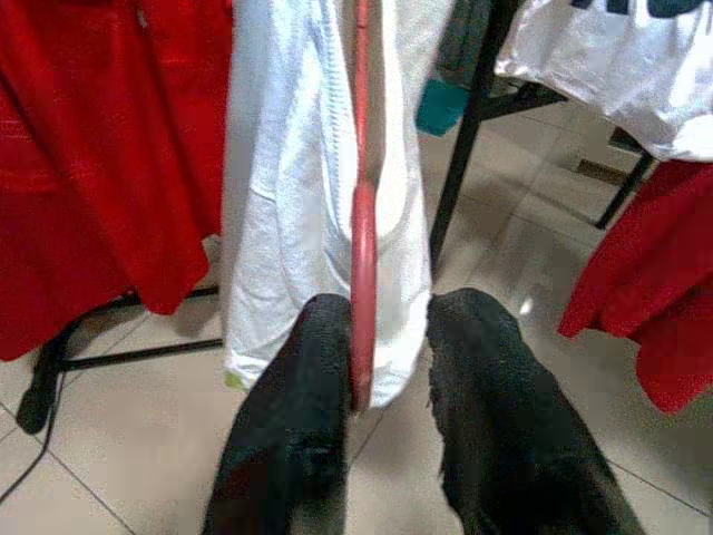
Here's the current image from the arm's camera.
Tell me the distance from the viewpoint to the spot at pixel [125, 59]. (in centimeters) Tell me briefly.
The spot at pixel [125, 59] is at a depth of 57.6 centimeters.
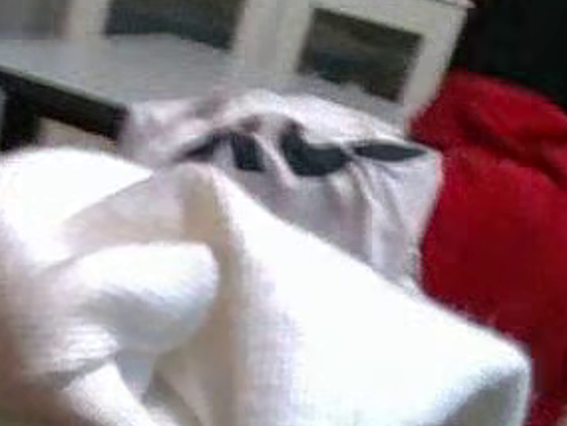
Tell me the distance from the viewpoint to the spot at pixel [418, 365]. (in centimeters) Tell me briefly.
The spot at pixel [418, 365] is at a depth of 6.9 centimeters.
